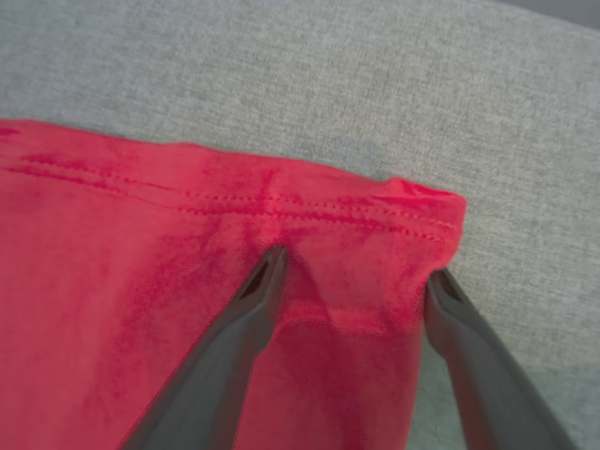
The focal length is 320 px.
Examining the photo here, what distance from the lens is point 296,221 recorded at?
0.363 feet

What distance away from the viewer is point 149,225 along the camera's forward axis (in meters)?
0.116

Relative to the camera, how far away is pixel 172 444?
55mm

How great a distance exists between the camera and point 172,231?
115mm
